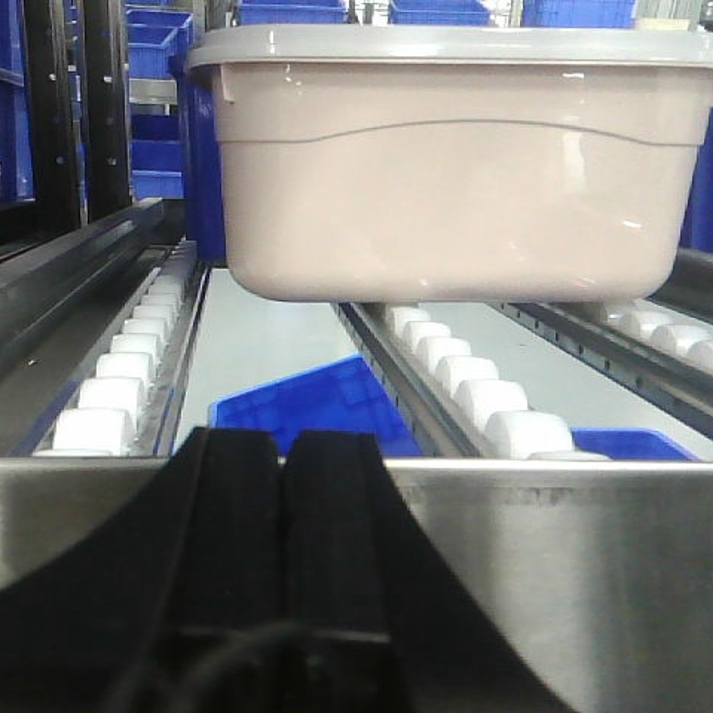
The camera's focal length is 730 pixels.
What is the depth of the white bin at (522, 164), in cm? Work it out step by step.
True size ≈ 28.6 cm
Endpoints: (222, 164), (694, 164)
Size in the image = 694 - 222 = 472 px
Distance = focal length × true size / size in the image = 730 × 28.6 / 472 = 44.2 cm
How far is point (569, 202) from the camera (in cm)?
43.6
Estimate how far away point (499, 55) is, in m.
0.388
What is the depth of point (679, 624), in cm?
16.4
